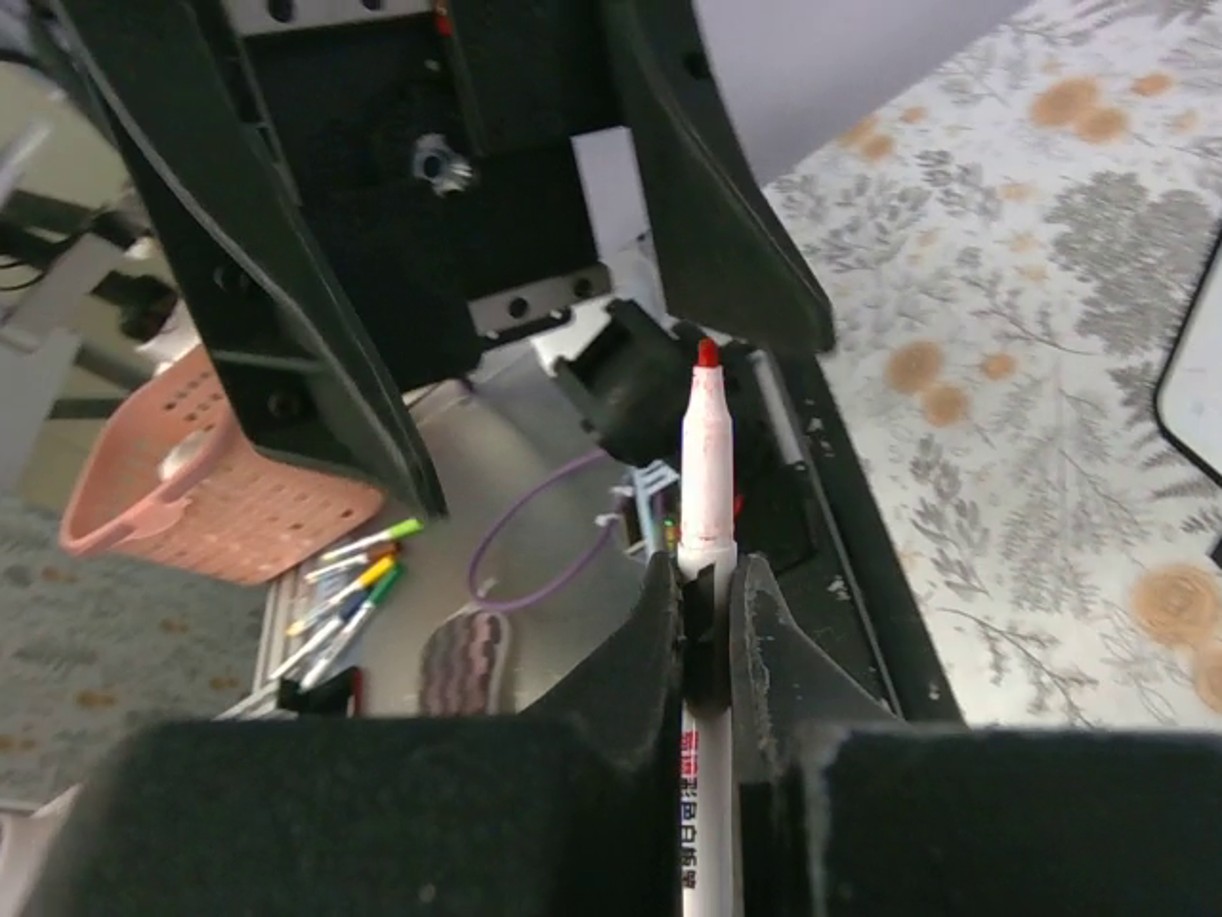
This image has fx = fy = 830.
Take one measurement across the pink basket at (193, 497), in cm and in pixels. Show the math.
True span ~ 24.2 cm
Opposite edges: (105, 425), (286, 570)
Span in pixels = sqrt((286 - 105)**2 + (570 - 425)**2) = 232 px
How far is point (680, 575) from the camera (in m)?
0.130
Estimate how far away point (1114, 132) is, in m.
0.527
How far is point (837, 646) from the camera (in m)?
0.466
